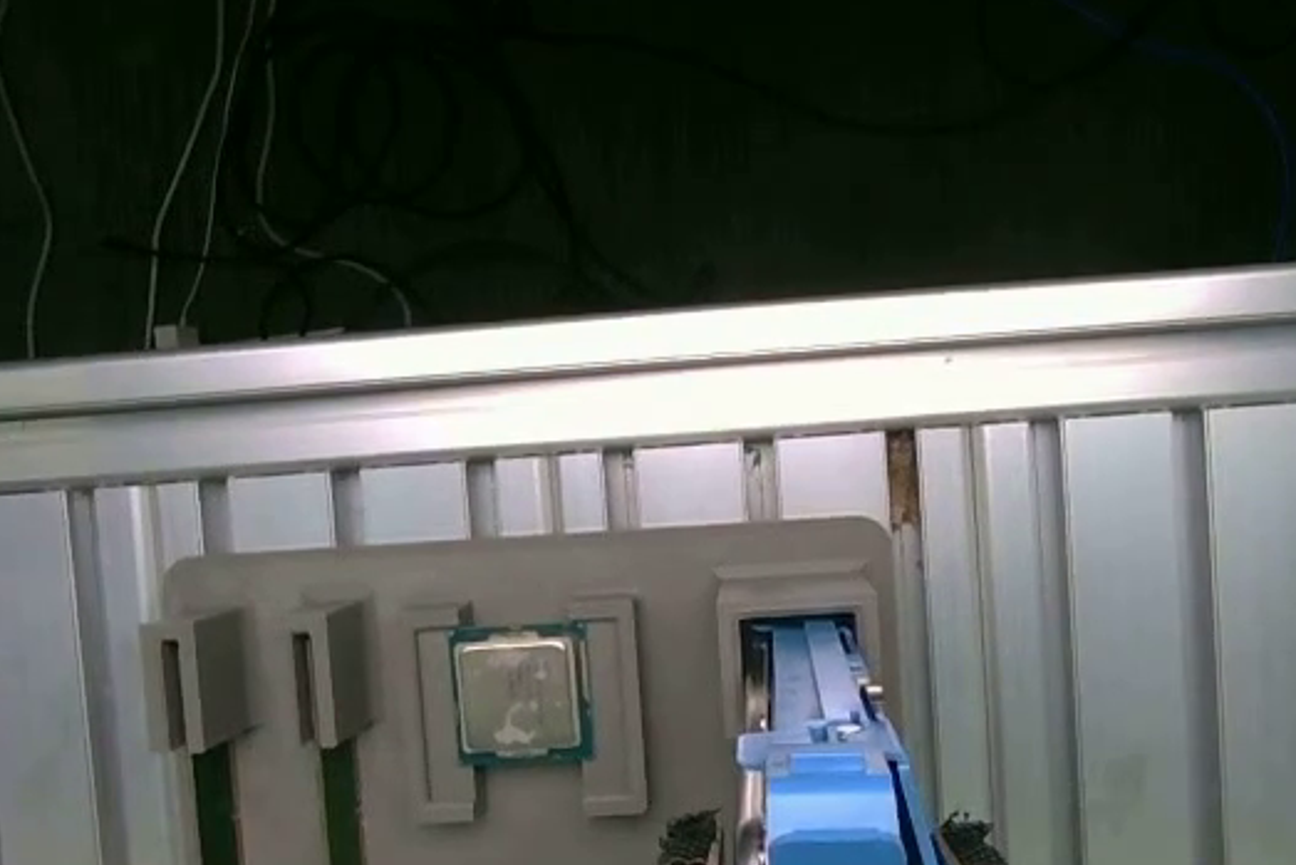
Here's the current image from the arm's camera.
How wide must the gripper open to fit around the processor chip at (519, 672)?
0.034 m
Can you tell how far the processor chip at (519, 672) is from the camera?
0.261 m
